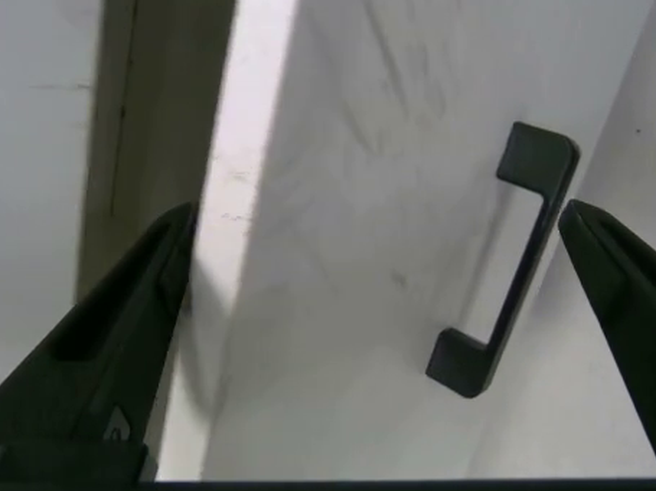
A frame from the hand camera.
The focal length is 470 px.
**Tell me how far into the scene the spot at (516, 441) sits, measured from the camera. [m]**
0.592 m

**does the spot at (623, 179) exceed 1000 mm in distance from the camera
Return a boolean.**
False

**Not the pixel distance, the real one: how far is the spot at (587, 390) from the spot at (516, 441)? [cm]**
11.7 cm

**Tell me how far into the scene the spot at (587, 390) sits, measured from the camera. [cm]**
53.6 cm

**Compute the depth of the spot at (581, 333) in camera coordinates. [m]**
0.538 m

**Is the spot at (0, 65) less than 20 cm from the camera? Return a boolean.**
True

